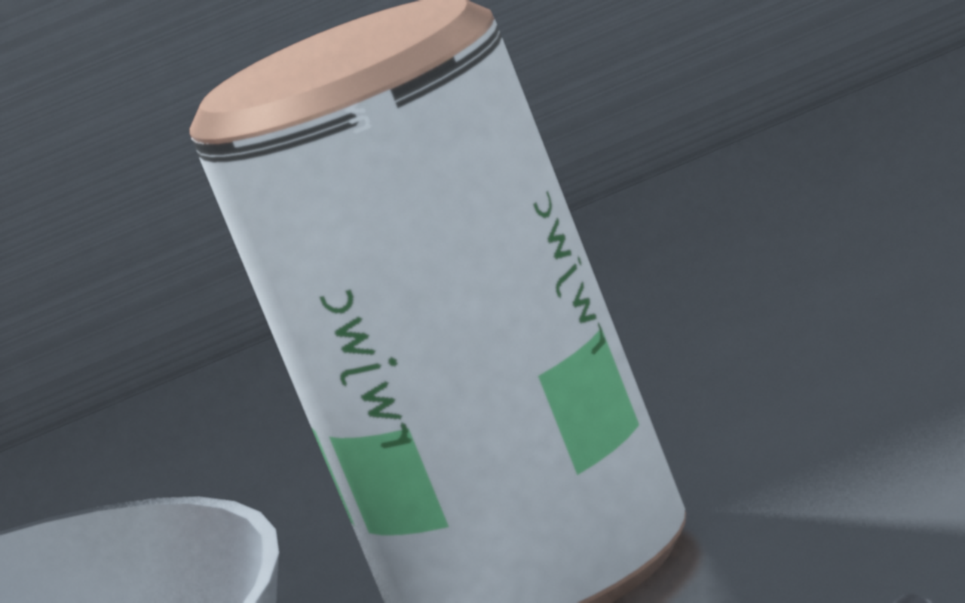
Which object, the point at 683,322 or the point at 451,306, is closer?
the point at 451,306

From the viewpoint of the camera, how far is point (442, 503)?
70.4cm

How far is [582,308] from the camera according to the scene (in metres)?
0.711

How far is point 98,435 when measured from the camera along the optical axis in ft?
3.254

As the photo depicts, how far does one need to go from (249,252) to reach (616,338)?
0.258 ft

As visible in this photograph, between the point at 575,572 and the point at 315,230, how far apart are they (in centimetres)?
8.8

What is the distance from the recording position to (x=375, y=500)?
0.713 meters

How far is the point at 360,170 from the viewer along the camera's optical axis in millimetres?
684

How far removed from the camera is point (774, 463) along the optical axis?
759 mm

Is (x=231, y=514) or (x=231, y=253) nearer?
(x=231, y=514)

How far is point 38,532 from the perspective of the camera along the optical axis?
29.90 inches

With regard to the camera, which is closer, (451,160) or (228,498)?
(451,160)

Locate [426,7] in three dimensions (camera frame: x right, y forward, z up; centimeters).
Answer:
(-1.2, 72.2, 6.1)

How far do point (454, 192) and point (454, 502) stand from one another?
0.208ft

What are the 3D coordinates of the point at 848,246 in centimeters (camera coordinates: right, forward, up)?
(9.3, 89.1, 1.4)

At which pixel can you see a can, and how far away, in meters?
(439, 313), 0.692 meters

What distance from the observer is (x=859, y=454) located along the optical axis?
29.31 inches

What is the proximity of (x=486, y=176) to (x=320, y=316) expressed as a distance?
43 millimetres
